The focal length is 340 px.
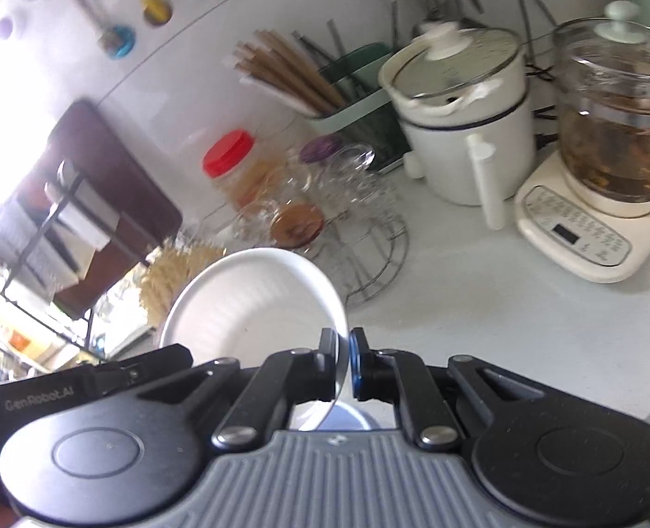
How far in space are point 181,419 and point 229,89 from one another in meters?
0.541

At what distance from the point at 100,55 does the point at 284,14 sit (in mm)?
302

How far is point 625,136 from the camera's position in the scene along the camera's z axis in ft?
0.671

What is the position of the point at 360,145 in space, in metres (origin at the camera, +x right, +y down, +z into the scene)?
(0.040, -0.134, 0.375)

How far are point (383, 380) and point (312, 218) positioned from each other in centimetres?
25.8

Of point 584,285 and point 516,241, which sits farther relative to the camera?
point 516,241

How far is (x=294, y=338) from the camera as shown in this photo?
0.608ft

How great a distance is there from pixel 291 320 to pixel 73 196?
1.364 feet

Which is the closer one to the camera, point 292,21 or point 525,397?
point 525,397

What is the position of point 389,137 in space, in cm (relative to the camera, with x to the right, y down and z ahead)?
(9.8, -19.3, 49.8)

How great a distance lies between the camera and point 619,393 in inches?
8.41

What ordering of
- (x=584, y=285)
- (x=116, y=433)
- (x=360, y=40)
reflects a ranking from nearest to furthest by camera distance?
(x=116, y=433) → (x=584, y=285) → (x=360, y=40)

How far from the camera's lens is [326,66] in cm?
44.9

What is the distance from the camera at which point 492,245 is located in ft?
1.227

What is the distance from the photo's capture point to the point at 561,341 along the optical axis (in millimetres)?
275

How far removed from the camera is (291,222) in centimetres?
35.1

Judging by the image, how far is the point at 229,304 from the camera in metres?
0.192

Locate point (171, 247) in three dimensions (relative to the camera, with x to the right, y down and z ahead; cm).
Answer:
(-23.0, -2.3, 48.2)

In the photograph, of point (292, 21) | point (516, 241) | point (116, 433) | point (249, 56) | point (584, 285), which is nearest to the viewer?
point (116, 433)

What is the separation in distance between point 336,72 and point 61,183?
17.27 inches

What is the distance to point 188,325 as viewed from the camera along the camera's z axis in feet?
0.614

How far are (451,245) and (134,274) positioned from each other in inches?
21.68

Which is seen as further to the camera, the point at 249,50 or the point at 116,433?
the point at 249,50
